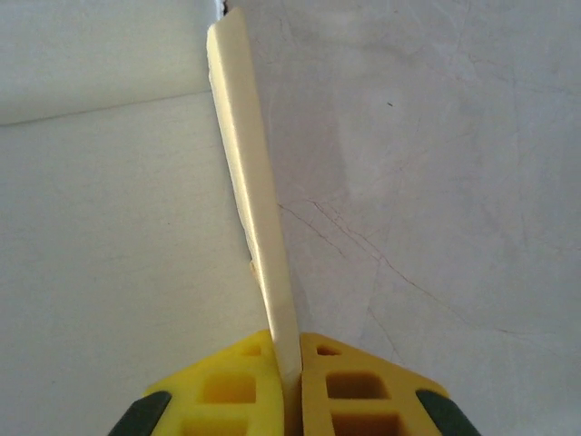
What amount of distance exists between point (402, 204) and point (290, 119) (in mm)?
45

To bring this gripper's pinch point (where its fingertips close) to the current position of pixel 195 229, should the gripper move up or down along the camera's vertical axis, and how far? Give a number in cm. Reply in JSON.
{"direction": "up", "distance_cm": 3.2}

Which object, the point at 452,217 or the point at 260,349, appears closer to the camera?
the point at 260,349

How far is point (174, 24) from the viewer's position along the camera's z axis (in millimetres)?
99

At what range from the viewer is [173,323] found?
10.5 cm

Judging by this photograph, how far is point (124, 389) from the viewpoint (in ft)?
0.34

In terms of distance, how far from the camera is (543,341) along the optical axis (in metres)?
0.13

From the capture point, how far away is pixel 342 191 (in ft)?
0.37

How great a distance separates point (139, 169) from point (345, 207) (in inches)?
2.45

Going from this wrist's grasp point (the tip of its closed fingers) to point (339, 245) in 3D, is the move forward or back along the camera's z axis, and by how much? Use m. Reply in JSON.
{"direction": "forward", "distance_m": 0.020}

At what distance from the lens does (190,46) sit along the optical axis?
10.0 cm

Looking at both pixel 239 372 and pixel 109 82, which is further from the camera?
pixel 109 82

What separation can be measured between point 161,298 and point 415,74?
0.344 feet

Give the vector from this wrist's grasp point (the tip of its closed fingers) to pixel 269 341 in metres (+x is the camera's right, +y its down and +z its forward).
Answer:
(-0.006, -0.006, -0.009)

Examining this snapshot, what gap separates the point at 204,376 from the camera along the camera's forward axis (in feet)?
0.23

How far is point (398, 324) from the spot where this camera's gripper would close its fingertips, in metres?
0.04

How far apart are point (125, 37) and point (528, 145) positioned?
0.440 ft

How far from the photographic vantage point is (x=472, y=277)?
12.4cm

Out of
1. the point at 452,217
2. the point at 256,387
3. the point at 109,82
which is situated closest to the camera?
the point at 256,387

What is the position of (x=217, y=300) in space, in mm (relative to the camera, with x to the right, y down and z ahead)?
(-21, 24, 107)

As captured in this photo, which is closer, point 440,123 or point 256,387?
point 256,387

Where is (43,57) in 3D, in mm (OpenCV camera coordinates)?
(-64, -43, 93)

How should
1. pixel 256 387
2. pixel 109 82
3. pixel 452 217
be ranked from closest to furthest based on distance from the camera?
1. pixel 256 387
2. pixel 109 82
3. pixel 452 217

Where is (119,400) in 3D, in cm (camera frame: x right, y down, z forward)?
(-4.9, 5.3, 10.4)

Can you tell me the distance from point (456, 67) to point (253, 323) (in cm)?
10.5

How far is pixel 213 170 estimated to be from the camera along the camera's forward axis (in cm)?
10.4

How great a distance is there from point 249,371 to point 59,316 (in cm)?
6.3
